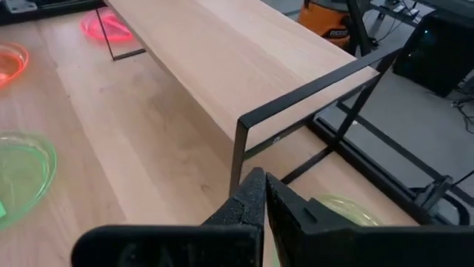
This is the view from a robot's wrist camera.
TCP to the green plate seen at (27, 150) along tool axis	194 millimetres.
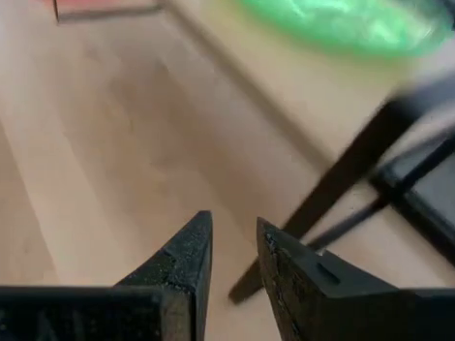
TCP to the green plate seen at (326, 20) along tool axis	89 millimetres.
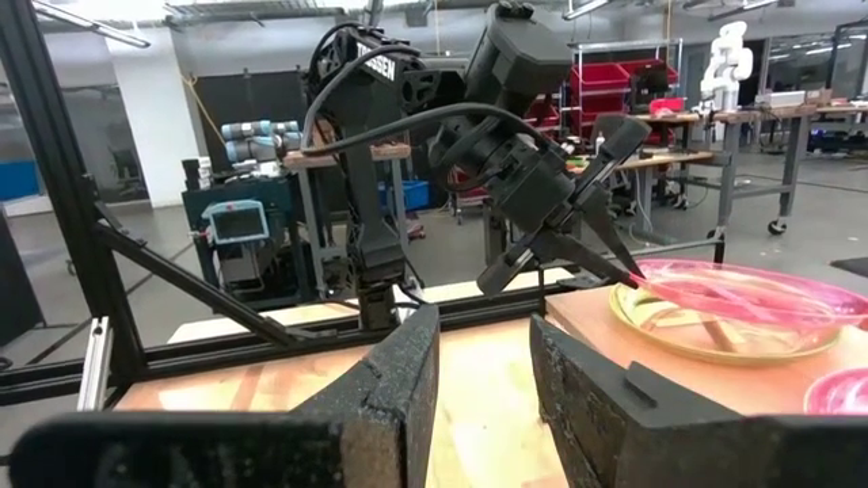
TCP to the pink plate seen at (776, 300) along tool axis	215 millimetres.
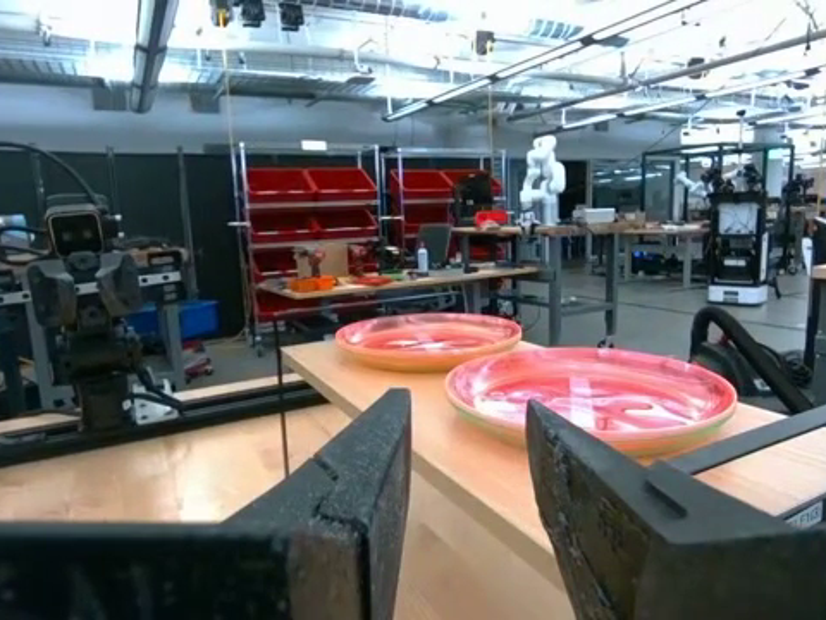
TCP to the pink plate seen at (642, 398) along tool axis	181 millimetres.
